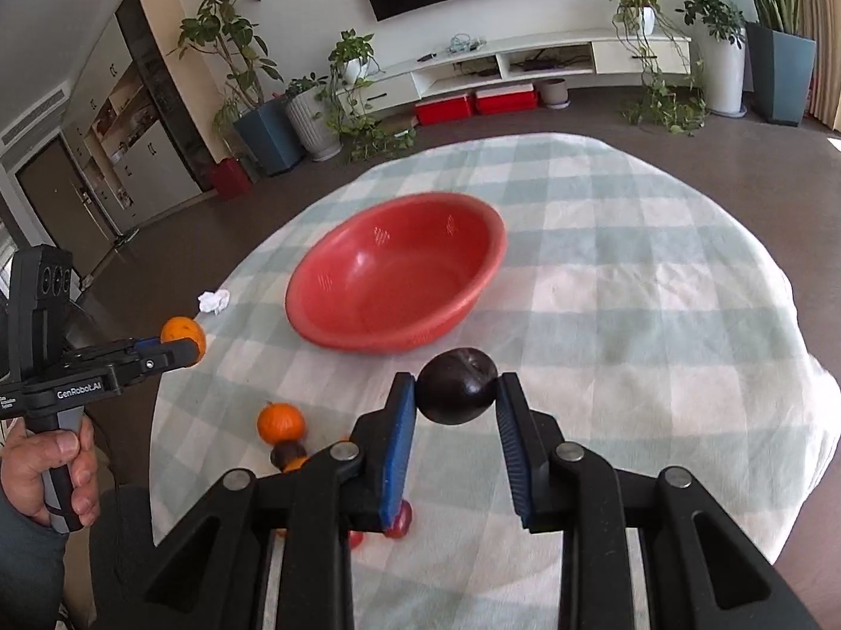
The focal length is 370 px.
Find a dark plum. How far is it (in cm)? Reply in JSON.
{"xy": [457, 392], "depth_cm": 11.2}
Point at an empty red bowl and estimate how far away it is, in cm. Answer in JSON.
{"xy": [393, 270], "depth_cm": 37.5}
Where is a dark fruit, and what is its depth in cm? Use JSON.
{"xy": [287, 454], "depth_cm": 23.0}
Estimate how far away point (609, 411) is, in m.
0.212
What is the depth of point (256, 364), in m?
0.334
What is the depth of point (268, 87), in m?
2.155
